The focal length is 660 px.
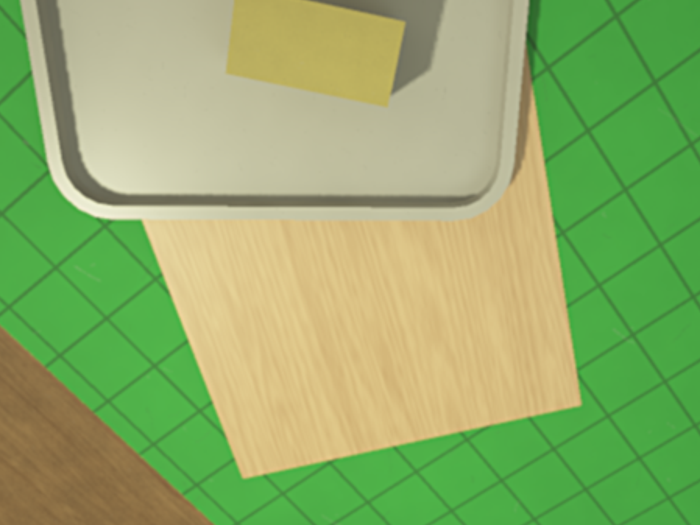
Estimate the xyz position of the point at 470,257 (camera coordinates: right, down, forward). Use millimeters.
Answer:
(63, -2, 350)

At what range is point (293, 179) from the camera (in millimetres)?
335

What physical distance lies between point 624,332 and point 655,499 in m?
0.12

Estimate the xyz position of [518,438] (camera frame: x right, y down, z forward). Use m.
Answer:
(0.100, 0.104, 0.385)

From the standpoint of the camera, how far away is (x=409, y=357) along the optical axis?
1.210ft

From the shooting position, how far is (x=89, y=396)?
0.38m

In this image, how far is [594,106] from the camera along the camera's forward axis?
1.064 ft

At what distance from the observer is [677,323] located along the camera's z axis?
1.181 ft

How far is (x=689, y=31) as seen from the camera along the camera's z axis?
313mm

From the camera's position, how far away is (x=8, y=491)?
1.46 metres

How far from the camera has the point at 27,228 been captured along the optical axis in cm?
34.9
